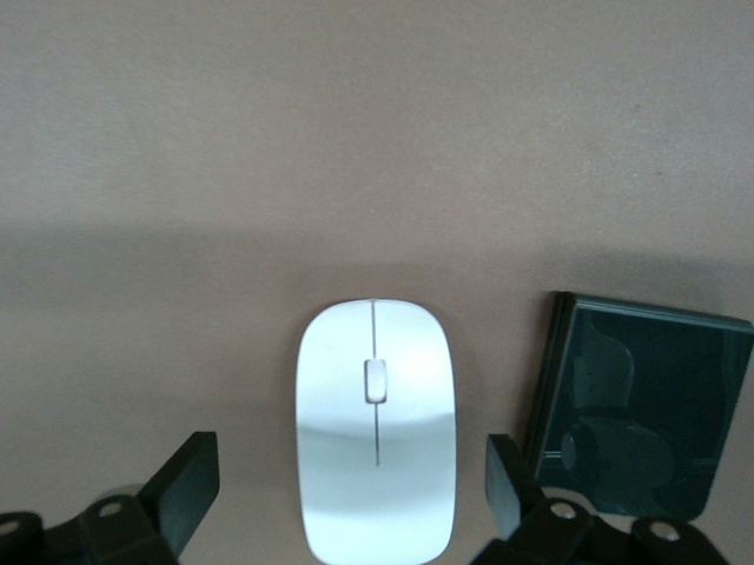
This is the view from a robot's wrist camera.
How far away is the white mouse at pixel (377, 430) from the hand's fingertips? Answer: 1.7 cm
